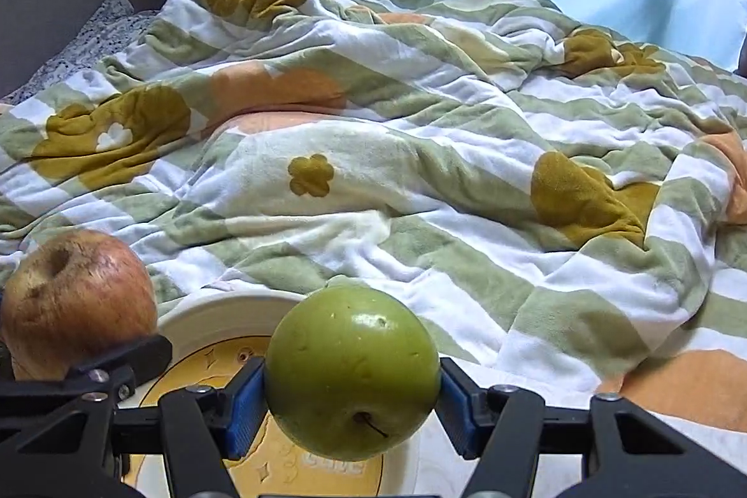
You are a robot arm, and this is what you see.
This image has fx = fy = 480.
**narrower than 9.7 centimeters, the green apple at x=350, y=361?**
yes

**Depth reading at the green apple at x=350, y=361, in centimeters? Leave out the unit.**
11.3

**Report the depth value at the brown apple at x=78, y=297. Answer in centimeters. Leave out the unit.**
15.5

